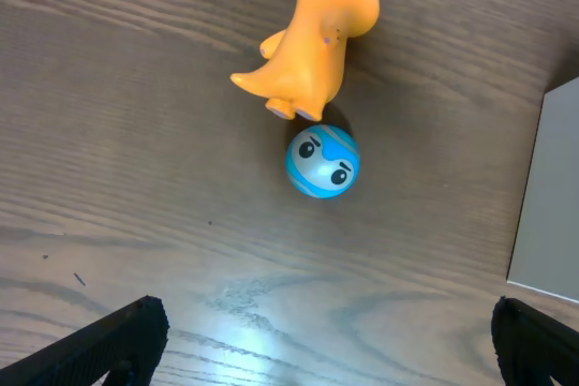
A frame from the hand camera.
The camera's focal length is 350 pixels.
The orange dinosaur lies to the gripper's left.
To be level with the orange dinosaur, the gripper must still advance 8 inches.
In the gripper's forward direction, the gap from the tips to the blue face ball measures 7 inches.
